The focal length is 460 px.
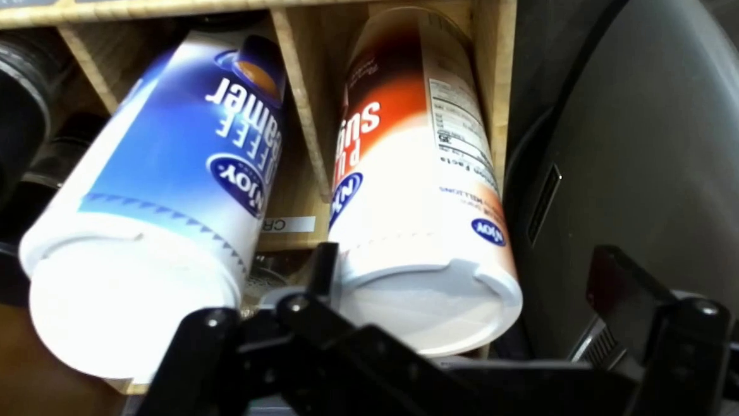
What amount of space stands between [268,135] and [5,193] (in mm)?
110

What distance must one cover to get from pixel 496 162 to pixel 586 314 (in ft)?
0.34

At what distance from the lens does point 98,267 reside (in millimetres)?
161

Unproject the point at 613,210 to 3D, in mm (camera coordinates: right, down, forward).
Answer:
(122, 1, 229)

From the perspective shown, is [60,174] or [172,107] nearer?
[172,107]

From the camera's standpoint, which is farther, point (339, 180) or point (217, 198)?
point (339, 180)

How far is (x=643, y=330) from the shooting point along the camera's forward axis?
0.13 m

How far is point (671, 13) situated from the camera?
0.21m

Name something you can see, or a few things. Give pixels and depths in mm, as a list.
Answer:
- red-and-white sugar canister (420, 144): 184 mm
- blue-and-white creamer canister (174, 144): 178 mm

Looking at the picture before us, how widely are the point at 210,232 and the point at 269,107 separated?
84mm

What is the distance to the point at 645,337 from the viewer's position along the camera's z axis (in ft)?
0.42

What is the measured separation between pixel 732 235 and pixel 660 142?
0.05 m

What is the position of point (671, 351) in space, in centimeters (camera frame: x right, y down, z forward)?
(6.0, 2.9, 9.1)

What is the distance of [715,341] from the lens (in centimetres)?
9.6

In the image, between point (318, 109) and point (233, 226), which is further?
point (318, 109)

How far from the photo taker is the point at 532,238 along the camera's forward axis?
324 mm

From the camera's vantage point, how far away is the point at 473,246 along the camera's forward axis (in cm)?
15.3

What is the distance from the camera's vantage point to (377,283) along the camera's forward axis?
0.15m
